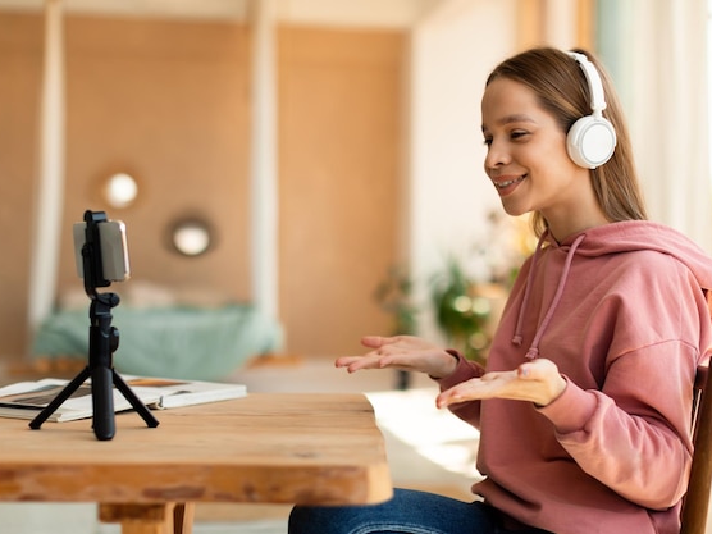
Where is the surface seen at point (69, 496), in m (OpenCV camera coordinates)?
(-0.31, 0.25, 1.04)

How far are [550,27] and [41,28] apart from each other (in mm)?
4088

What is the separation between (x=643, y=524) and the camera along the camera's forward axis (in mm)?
1324

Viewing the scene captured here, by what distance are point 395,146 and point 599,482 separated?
7.01m

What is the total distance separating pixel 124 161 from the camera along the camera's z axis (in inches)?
310

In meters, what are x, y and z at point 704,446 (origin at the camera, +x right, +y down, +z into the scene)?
(0.46, 0.24, 1.27)

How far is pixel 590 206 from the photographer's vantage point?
154 cm

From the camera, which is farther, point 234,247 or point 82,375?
point 234,247

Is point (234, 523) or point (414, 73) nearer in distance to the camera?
point (234, 523)

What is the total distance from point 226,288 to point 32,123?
6.71ft

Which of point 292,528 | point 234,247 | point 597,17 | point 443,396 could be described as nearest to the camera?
point 443,396

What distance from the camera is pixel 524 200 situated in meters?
1.50

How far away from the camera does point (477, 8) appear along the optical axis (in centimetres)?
723

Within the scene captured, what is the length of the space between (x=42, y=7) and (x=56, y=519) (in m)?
4.86

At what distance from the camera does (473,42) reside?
7.31m

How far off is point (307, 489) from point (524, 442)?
55 centimetres

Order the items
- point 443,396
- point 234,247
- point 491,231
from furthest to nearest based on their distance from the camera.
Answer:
point 234,247, point 491,231, point 443,396

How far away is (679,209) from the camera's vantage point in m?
3.09

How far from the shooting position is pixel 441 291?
6813 millimetres

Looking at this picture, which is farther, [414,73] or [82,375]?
[414,73]

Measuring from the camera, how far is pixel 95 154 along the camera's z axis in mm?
7843

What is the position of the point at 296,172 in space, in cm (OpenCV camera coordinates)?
(-50, -80, 814)

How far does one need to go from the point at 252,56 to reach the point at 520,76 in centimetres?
548
